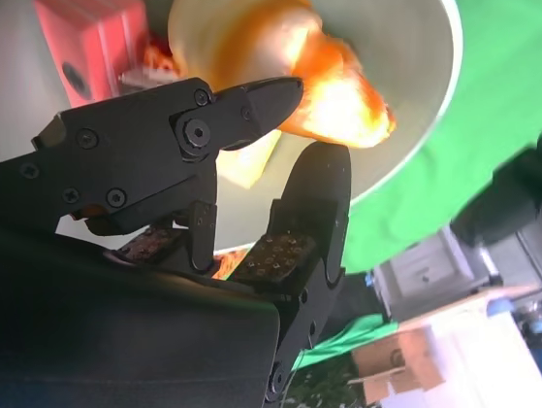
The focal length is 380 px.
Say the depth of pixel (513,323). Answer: 200.1cm
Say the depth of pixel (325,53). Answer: 12.8cm
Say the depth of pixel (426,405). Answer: 232.0cm
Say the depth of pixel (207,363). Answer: 7.0cm
